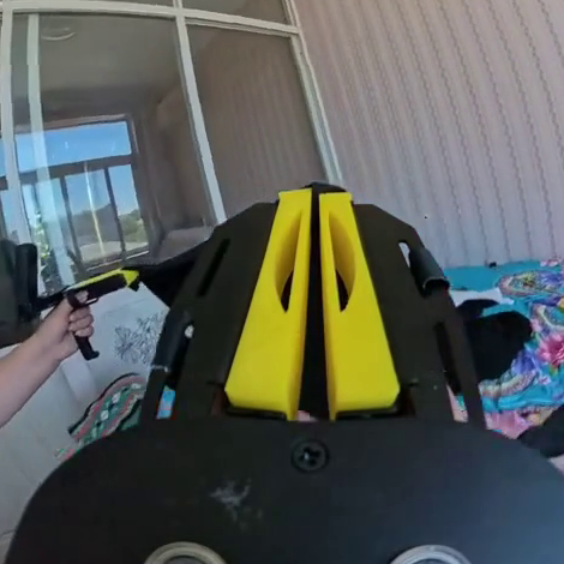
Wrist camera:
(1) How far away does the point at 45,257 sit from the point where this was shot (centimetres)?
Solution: 129.0
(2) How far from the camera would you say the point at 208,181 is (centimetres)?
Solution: 170.6
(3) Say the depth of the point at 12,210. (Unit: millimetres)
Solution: 1166
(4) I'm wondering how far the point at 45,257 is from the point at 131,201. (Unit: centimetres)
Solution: 50.8
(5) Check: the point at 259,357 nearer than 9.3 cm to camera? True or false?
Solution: True.
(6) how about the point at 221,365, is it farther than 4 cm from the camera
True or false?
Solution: True.
